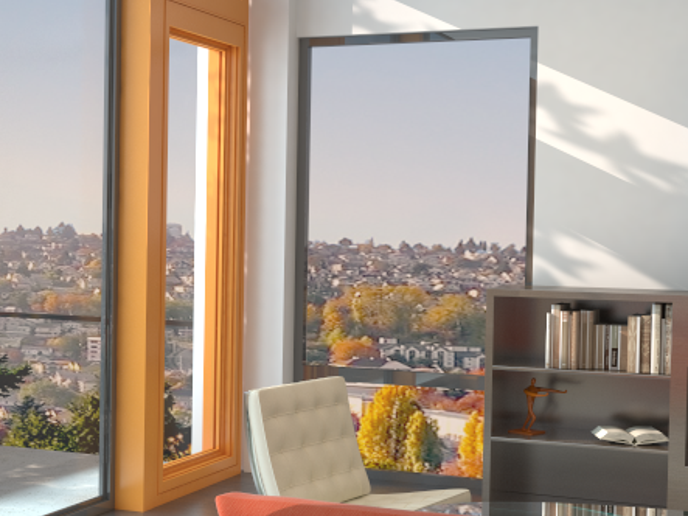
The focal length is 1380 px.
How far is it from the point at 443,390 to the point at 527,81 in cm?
180

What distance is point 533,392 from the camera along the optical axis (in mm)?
7270

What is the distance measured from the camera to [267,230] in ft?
26.5

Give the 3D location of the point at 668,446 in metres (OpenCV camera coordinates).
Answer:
(1.55, 0.91, 6.83)

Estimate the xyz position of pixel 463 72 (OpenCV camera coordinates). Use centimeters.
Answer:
(67, -105, 790)

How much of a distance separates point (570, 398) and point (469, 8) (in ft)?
7.27

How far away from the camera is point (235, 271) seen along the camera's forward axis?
7.98 m

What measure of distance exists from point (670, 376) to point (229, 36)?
3023 millimetres

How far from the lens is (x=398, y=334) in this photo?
8.05m

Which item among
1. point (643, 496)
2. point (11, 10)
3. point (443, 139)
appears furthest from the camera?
point (443, 139)

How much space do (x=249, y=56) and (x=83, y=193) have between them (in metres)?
1.90

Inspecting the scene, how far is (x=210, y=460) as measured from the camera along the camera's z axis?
778 centimetres

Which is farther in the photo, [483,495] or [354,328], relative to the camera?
[354,328]

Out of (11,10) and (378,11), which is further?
(378,11)

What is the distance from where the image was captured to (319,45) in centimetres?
815

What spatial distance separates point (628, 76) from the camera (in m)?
7.54

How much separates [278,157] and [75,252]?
1819mm

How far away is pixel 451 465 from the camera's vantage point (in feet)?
26.1

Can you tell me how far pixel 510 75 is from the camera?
308 inches

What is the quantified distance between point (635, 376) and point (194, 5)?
2969mm

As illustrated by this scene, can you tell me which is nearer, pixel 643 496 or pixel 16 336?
pixel 16 336

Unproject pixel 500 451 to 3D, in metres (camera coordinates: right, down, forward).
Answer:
(0.81, 1.01, 7.34)

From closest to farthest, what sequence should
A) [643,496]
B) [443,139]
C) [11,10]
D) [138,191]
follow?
[11,10], [138,191], [643,496], [443,139]
